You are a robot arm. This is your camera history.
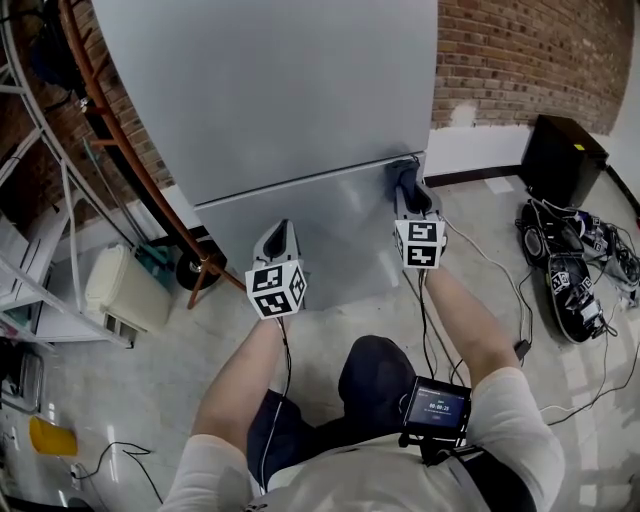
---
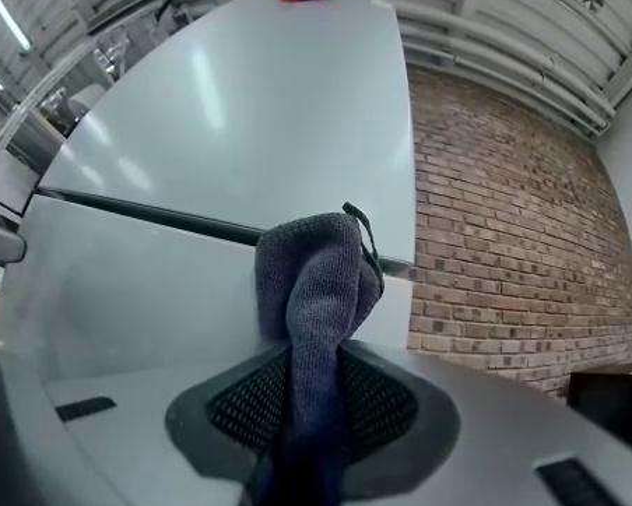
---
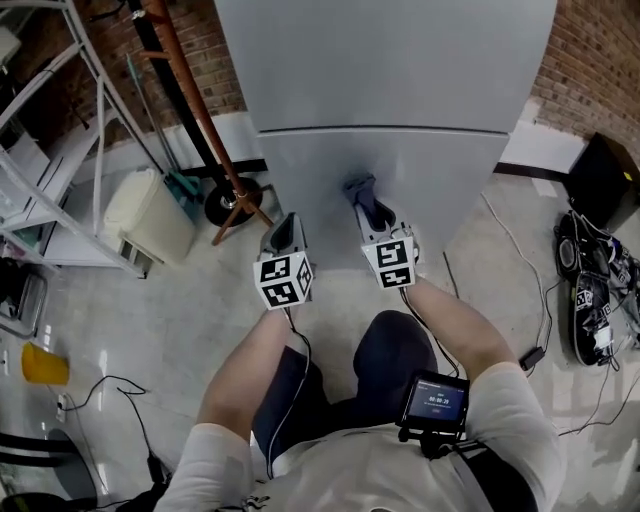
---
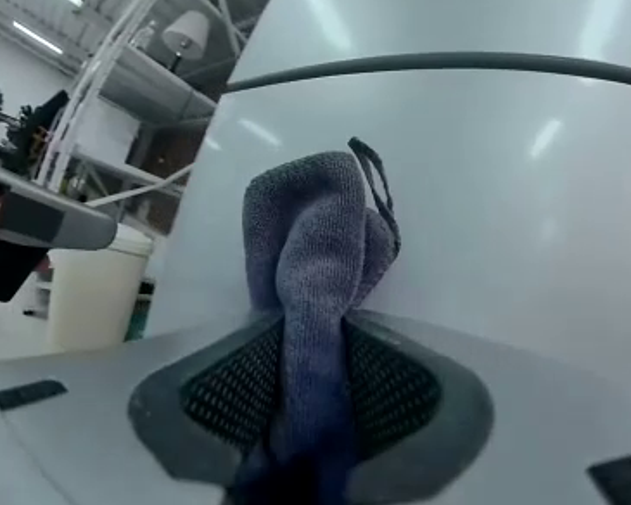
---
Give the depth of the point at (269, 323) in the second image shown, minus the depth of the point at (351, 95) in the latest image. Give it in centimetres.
-4.1 centimetres

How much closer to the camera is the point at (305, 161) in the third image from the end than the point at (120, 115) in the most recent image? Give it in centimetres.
80.3 centimetres

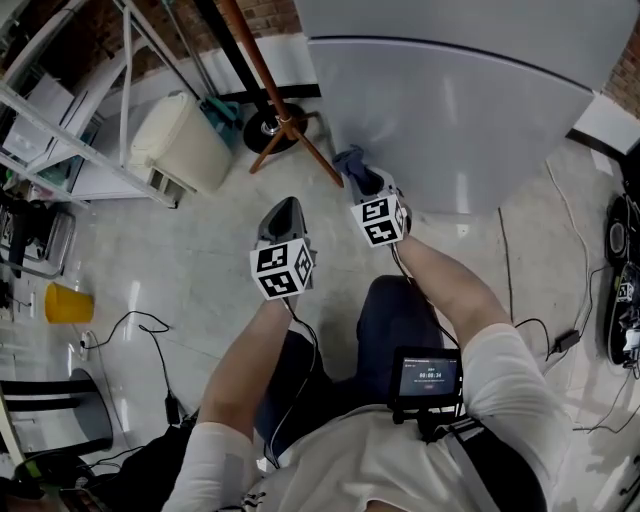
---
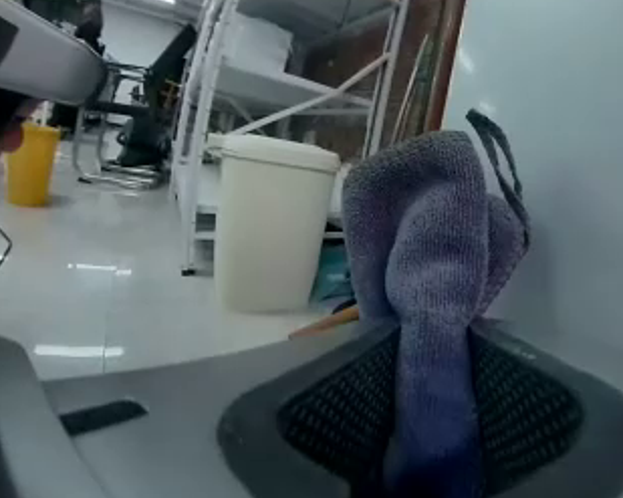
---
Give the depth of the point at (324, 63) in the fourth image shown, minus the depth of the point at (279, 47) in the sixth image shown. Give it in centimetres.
-95.5 centimetres

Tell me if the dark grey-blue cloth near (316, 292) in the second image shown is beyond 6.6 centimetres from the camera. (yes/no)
yes

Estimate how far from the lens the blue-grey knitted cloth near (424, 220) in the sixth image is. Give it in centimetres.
9.9 centimetres

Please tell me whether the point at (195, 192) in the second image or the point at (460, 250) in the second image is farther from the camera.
the point at (460, 250) in the second image

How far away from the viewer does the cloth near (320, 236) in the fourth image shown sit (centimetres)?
10.4 centimetres

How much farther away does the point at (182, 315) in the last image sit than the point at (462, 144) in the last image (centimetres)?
65.0 centimetres

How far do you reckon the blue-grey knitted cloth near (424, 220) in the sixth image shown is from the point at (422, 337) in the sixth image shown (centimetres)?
3.9 centimetres

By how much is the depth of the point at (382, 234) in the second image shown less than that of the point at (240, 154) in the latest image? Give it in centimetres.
50.4 centimetres

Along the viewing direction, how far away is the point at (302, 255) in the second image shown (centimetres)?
11.2 centimetres

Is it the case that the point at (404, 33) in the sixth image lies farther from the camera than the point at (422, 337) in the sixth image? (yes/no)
yes

